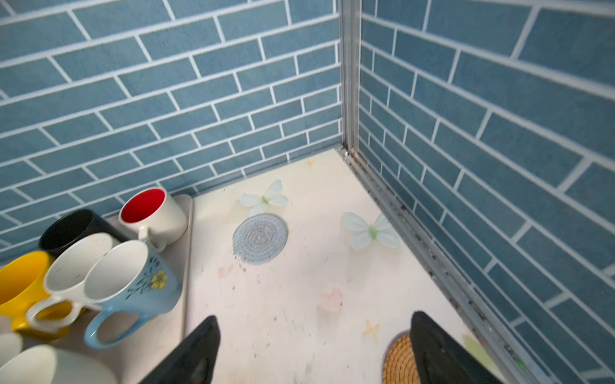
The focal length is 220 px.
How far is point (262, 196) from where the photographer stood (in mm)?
499

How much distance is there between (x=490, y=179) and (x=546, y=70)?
11.4cm

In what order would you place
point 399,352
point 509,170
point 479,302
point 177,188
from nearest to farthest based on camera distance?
point 509,170 → point 399,352 → point 479,302 → point 177,188

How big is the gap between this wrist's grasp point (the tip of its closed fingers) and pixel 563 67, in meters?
0.27

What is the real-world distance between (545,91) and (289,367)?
39.2cm

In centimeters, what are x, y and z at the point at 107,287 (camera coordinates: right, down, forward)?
(-28.6, 11.2, 29.9)

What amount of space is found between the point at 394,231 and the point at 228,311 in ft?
1.01

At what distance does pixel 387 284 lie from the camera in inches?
13.34

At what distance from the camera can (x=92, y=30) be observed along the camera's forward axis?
12.91 inches

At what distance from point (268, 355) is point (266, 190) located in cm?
30.8

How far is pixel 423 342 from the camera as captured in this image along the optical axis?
8.2 cm

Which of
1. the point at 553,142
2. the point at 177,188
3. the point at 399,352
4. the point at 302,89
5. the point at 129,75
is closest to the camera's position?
the point at 553,142

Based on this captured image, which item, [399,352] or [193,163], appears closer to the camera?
[399,352]

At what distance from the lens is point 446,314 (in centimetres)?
30.1

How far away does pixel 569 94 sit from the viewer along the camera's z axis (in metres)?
0.18

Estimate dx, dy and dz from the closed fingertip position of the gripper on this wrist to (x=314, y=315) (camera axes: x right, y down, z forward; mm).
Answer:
(4, 110, 230)

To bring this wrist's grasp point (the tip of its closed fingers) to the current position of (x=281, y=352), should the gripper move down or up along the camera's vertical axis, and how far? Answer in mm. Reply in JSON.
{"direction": "down", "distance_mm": 146}

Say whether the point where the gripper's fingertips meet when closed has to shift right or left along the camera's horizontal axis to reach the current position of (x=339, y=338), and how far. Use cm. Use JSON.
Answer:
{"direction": "right", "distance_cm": 3.7}

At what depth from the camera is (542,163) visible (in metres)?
0.21

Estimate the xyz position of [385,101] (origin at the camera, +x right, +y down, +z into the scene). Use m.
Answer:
(0.140, -0.180, 0.417)

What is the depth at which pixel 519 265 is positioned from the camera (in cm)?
26.3

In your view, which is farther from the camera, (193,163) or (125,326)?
(193,163)

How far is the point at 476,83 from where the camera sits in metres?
0.24

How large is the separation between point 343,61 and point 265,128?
224 mm

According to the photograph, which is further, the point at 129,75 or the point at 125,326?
the point at 129,75

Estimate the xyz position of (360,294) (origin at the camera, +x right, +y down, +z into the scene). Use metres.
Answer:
(0.073, 0.135, 0.334)

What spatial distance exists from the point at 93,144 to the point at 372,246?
0.56m
